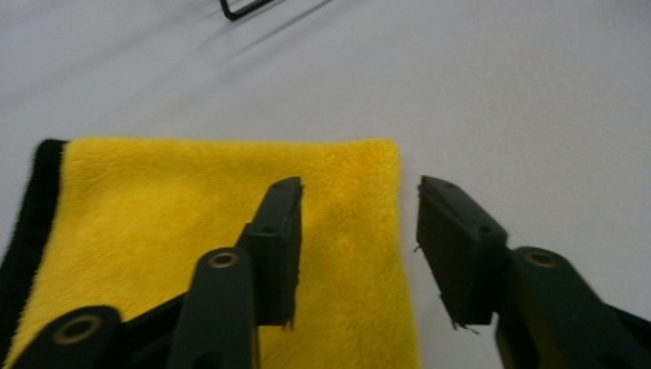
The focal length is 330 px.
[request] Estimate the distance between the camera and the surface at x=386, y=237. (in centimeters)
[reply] 12.4 cm
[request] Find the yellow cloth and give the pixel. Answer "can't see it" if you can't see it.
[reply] x=191, y=223
